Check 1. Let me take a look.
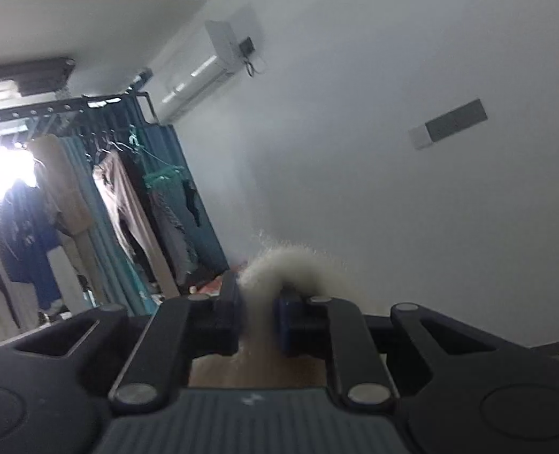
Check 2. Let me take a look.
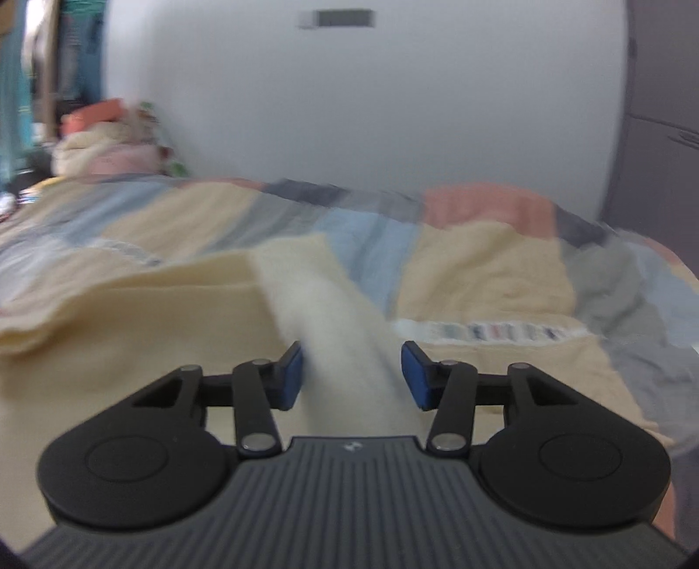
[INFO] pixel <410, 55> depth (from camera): 4.2 ft
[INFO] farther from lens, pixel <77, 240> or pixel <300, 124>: Pixel <300, 124>
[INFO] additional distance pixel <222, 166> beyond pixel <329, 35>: 1.6 ft
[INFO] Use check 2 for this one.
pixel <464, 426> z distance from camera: 0.2 ft
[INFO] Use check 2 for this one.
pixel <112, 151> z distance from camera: 4.4 ft
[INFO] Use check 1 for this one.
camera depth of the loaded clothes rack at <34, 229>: 4.5 ft
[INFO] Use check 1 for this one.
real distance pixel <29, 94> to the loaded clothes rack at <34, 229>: 2.9 ft
